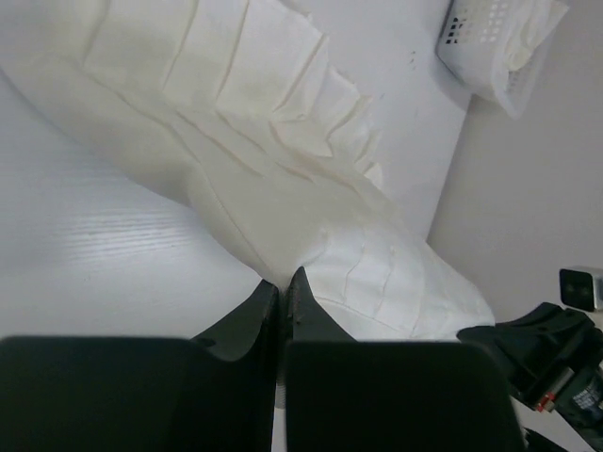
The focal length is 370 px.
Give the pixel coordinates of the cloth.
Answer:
(283,160)

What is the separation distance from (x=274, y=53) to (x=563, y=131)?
62.3 centimetres

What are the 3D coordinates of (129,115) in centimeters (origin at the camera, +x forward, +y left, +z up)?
(23.9, 11.2, 7.4)

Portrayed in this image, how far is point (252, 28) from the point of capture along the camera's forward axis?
300 millimetres

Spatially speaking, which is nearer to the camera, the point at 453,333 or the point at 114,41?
the point at 114,41

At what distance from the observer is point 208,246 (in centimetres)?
36.0

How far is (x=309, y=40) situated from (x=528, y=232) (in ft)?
2.024

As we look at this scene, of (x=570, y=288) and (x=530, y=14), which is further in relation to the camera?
(x=530, y=14)

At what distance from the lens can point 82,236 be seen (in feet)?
0.874

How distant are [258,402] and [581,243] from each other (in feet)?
2.666

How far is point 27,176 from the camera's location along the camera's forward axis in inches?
9.01

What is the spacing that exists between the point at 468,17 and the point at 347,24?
24.0cm

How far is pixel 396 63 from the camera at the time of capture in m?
0.499

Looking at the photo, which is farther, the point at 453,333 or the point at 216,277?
the point at 216,277

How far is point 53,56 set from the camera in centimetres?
21.5

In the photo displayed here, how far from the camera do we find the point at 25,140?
222 millimetres

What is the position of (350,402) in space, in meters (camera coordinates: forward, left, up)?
(0.030, -0.004, -0.014)

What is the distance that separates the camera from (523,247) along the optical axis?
2.436 feet
